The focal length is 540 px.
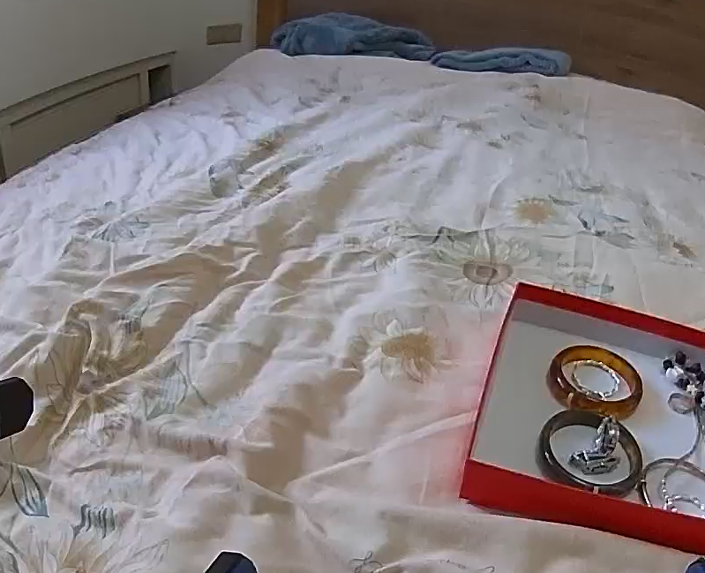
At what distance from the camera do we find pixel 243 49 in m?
2.146

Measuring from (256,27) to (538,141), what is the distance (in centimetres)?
152.9

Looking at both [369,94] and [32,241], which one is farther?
[369,94]

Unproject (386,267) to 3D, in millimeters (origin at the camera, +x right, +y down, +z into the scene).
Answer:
(34, -19, 556)

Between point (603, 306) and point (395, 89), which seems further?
point (395, 89)

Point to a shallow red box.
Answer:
[498,375]

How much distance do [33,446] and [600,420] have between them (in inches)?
16.90

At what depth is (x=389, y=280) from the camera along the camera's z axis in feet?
1.744

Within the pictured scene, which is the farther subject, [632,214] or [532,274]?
[632,214]

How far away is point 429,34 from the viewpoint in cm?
182.0

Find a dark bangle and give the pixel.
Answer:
[590, 459]

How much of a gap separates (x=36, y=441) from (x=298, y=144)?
2.398 feet

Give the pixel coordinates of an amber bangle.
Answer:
[595,381]

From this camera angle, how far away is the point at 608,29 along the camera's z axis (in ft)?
5.250

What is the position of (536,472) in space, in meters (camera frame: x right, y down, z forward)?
(0.118, 0.119, 0.323)

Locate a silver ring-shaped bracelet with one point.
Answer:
(687, 490)

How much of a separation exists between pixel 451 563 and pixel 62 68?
80.56 inches

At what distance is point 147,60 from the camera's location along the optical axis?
6.901ft

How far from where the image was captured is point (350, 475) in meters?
0.334

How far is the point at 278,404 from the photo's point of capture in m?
0.380

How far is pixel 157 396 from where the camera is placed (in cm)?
40.2
